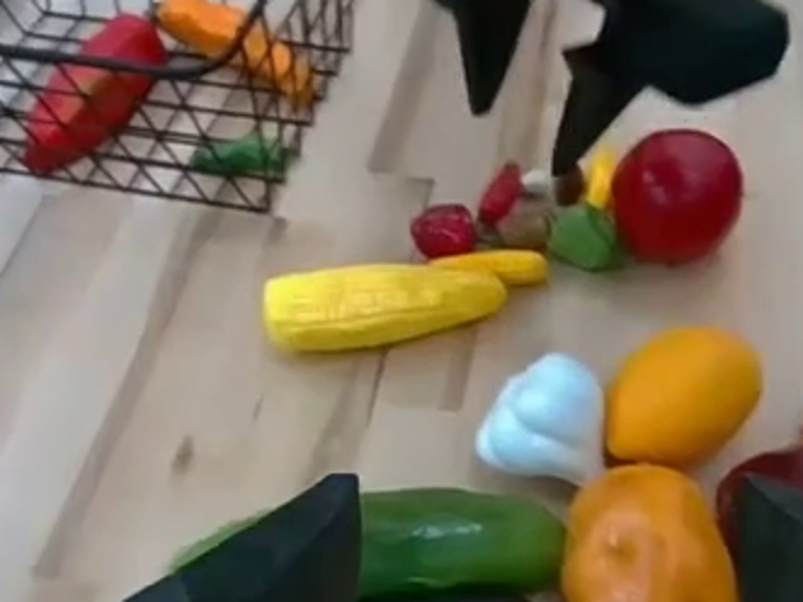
> Sorting by position in the frame with the lowest in the image listed first, which of the white bulb or the potato comes first?
the potato
> The potato would vanish from the frame earliest under a pan in which direction, left or right?
left
> Is more or less of the potato found on the photo's right half than on its left half?
more
> Turn this picture through a half turn: is the white bulb then on the left or right of it?
left
